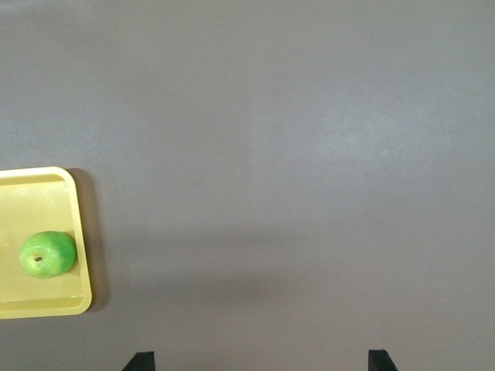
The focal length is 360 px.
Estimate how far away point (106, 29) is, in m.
0.606
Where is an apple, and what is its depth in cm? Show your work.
Pixel: (48, 252)
Endpoints: (48, 231), (48, 278)
Span in the image = 278 - 231 = 47 px
Real span: about 7.9 cm
Distance = focal length * real span / span in the image = 360 * 7.9 / 47 = 60.5 cm
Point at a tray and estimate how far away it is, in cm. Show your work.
Pixel: (29, 201)
Endpoints: (29, 168), (38, 315)
Span in the image = sqrt((38 - 29)^2 + (315 - 168)^2) = 147 px
Real span: about 26.5 cm
Distance = focal length * real span / span in the image = 360 * 26.5 / 147 = 64.9 cm
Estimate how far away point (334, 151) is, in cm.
61.0
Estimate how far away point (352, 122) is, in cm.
60.2
